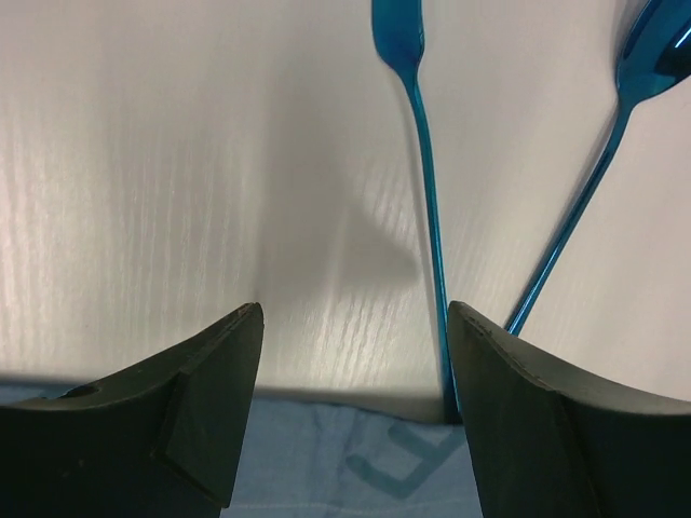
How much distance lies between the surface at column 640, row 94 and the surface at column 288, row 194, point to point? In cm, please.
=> ~13.8 cm
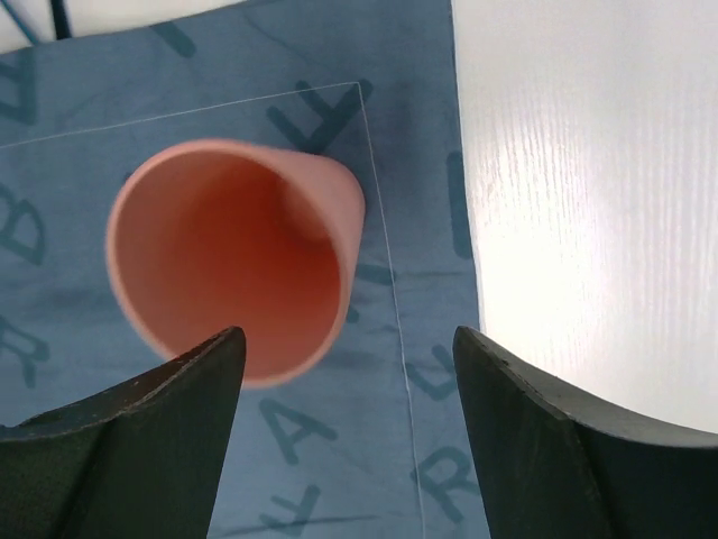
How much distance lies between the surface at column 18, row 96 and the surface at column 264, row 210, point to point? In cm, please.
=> ~17.3 cm
